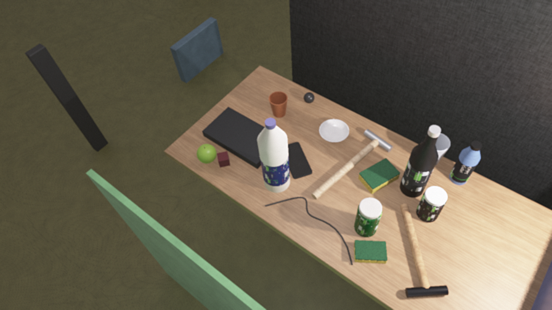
Can you estimate how far the ball at (308, 98) is from the cup at (278, 99)? [meters]

0.12 m

Can you estimate how far the sponge at (370, 251) is from the bottle at (466, 163)? [meters]

0.40 m

Can you estimate how far the spot at pixel (316, 272) is from the spot at pixel (302, 83)? [meters]

0.92 m

Can you estimate how far the spot at pixel (370, 42) is from the spot at pixel (39, 294)? [meters]

1.91 m

